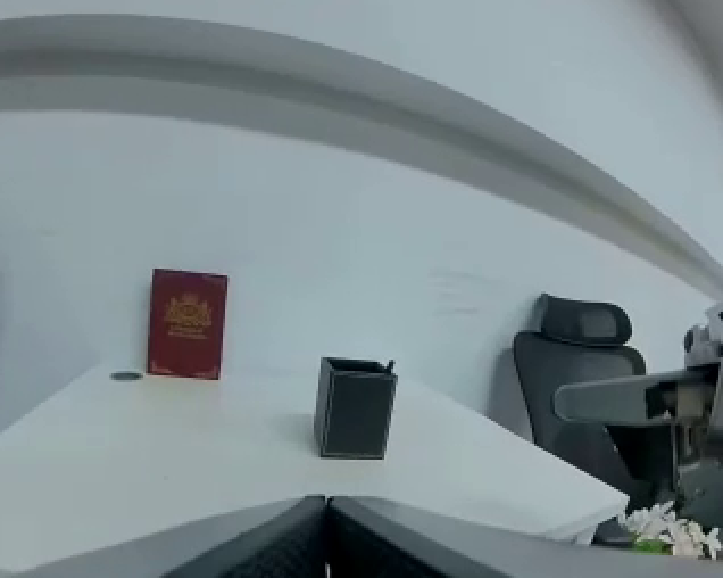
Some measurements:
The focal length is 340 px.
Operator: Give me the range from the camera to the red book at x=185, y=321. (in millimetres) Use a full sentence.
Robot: The red book at x=185, y=321 sits 642 millimetres from the camera.
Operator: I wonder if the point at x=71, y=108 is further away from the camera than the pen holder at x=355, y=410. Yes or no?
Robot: yes
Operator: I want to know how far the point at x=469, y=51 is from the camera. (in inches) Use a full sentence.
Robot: The estimated depth of the point at x=469, y=51 from the camera is 31.0 inches.
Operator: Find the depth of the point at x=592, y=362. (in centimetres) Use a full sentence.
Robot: Looking through the camera, the point at x=592, y=362 is about 96.2 centimetres away.
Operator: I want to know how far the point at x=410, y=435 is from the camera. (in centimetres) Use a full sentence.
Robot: Seen from the camera, the point at x=410, y=435 lies at a depth of 51.0 centimetres.
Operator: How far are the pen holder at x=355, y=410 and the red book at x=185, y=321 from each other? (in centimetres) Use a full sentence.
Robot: The real-world distance between the pen holder at x=355, y=410 and the red book at x=185, y=321 is approximately 43.2 centimetres.
